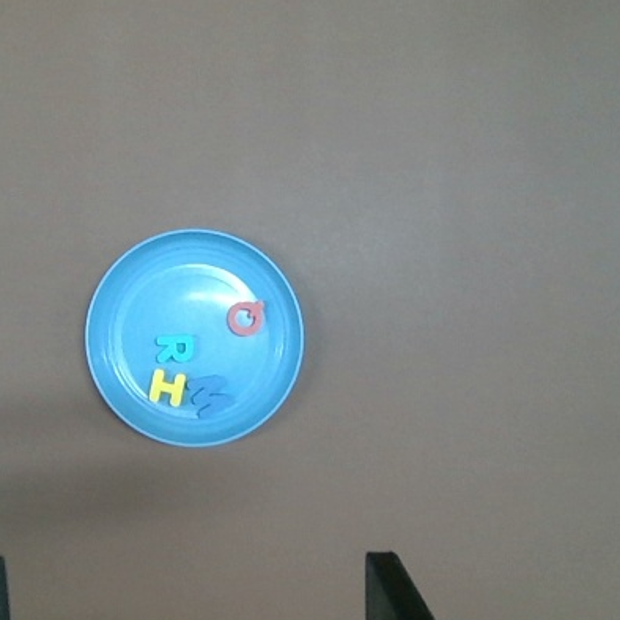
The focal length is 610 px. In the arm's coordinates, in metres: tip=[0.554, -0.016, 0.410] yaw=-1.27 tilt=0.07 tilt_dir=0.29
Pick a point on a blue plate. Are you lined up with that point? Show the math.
Blue plate: pixel (195, 339)
Going straight down, the gripper lands at: (212, 385)
Gap right in the picture ≈ -0.016 m
Gap up in the picture ≈ 0.044 m
Picture right, in the arm's axes = (cos(yaw), sin(yaw)) = (cos(-1.27), sin(-1.27)) = (0.296, -0.955)
Picture up, in the arm's axes = (-sin(yaw), cos(yaw)) = (0.955, 0.296)
Move = gap right × picture right + gap up × picture up = -0.016 × (0.296, -0.955) + 0.044 × (0.955, 0.296) = (0.037, 0.028) m
Goal = tip + move = (0.554, -0.016) + (0.037, 0.028) = (0.591, 0.012) m
Length of the move = √(0.037² + 0.028²) = 0.046 m
Lined up (within 0.02 m)? 0.046 ≥ 0.02, so no
